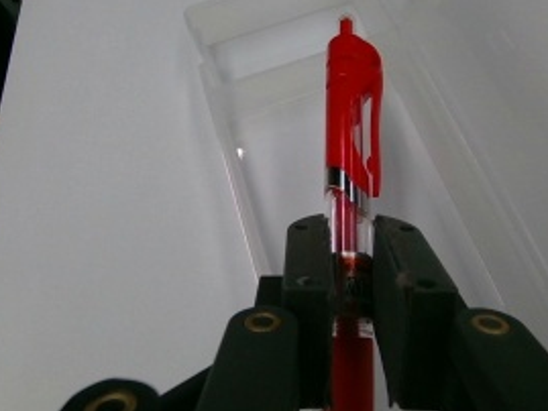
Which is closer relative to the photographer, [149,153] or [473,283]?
[473,283]

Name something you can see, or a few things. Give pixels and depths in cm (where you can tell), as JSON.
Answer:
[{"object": "red pen", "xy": [353, 129], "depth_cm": 9.9}, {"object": "clear box", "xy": [221, 37]}]

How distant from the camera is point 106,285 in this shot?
0.513 feet

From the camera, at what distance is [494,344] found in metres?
0.058

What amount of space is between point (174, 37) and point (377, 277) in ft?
0.522

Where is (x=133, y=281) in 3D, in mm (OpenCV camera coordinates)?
(-48, 26, 155)

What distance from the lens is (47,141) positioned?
0.187 meters

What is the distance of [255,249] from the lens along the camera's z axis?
151mm

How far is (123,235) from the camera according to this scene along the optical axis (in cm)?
16.4

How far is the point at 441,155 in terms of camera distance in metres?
0.155

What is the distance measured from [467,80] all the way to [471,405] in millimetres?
139

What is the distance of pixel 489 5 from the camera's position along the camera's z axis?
179 millimetres

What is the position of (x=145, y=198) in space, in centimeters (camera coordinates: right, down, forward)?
(-4.7, -0.2, 16.8)

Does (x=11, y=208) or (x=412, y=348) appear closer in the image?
(x=412, y=348)

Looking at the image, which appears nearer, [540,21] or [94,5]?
[540,21]

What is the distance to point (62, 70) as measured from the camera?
0.665 ft

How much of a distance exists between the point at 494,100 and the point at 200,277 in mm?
124
